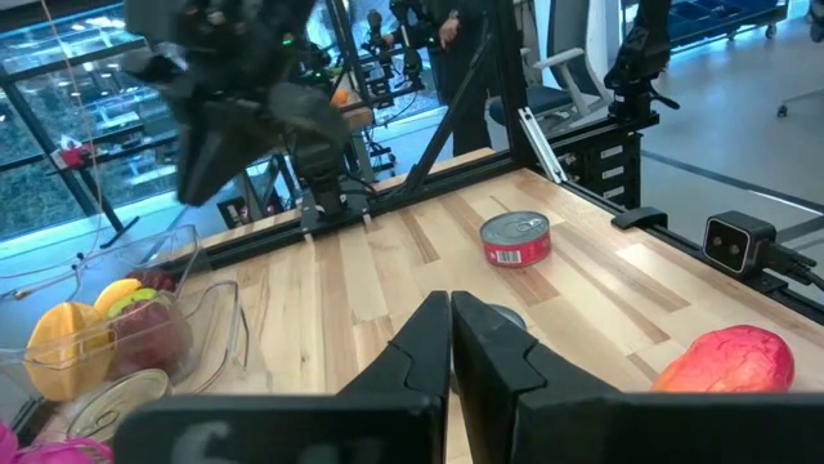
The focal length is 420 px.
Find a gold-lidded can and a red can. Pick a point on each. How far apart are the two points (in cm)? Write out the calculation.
Gold-lidded can: pixel (142, 387), depth ≈ 39.8 cm
Red can: pixel (516, 231), depth ≈ 50.4 cm
Gap across the image ≈ 41.5 cm
Depth gap = 50.4 - 39.8 = 10.6 cm
Total distance = √(gap across the image² + depth gap²) = √(41.5² + 10.6²) = 42.8 cm
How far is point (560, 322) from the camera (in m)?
0.397
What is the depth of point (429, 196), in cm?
75.5
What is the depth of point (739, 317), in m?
0.347
